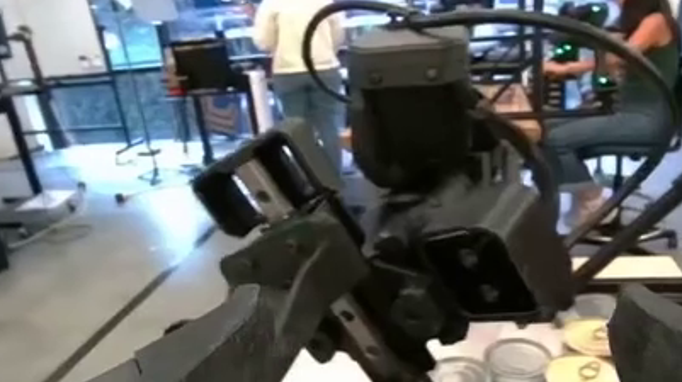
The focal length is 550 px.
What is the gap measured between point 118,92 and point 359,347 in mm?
5284

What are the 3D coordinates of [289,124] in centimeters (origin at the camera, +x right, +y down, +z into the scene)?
(-1.9, -2.5, 21.7)

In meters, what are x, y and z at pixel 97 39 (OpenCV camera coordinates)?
(-2.082, -1.300, 4.996)

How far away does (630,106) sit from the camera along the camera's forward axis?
2.131 m

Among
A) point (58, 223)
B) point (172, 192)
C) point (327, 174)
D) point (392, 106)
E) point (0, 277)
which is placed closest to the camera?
point (327, 174)

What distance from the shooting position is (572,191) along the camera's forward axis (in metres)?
2.608

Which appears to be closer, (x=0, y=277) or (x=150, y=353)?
(x=150, y=353)

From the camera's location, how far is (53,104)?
5.209 meters

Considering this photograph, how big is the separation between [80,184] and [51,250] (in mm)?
910

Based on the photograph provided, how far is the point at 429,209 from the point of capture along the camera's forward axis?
0.825 ft

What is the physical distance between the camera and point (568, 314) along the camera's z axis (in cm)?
76.8

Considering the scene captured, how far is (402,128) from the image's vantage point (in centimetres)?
28.1

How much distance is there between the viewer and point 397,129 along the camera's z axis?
0.281 meters

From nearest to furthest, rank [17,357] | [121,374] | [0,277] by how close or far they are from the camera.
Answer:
[121,374], [17,357], [0,277]

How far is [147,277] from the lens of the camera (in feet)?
10.285

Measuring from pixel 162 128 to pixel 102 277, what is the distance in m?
2.178

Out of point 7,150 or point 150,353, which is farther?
point 7,150

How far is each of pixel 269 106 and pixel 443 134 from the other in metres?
3.789

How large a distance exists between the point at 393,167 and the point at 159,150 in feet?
16.760

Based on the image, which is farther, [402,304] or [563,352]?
[563,352]

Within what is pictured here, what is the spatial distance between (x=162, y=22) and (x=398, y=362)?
5143mm

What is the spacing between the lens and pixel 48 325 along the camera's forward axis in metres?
2.750

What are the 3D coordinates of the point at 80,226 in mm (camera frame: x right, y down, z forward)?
(-1842, 260, 4073)
